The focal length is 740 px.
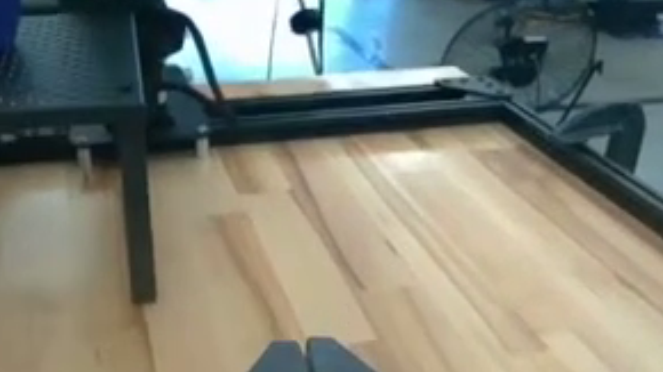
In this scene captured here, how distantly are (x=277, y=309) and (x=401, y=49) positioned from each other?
313.0 cm

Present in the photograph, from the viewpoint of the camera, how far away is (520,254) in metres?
0.55

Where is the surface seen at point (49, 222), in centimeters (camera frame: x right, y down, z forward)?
(-21.8, 2.8, 55.2)

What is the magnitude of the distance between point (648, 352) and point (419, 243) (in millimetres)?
168

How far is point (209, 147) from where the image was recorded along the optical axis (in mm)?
696

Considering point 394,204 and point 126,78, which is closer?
point 126,78

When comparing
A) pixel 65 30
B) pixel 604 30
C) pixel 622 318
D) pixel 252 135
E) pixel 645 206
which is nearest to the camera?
pixel 622 318

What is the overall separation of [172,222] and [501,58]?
2.35m

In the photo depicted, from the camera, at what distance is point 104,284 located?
48.3cm

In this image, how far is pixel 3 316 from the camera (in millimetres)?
444

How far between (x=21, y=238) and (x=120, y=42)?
0.16m

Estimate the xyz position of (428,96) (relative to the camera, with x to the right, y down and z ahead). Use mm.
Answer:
(97, -91, 810)

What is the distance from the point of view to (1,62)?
0.47 metres

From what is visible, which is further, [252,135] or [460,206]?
[252,135]

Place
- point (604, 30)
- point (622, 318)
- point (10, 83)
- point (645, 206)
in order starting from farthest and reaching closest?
point (604, 30) > point (645, 206) > point (622, 318) > point (10, 83)

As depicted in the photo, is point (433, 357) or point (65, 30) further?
point (65, 30)

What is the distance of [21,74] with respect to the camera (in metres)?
0.44

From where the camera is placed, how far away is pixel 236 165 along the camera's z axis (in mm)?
665

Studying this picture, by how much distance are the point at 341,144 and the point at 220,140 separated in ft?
0.37

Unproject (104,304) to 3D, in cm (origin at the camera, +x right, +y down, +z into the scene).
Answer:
(-14.7, 7.6, 46.1)

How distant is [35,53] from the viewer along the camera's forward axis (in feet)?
1.59

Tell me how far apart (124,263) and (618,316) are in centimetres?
32.5

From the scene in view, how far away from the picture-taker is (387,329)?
0.46 metres
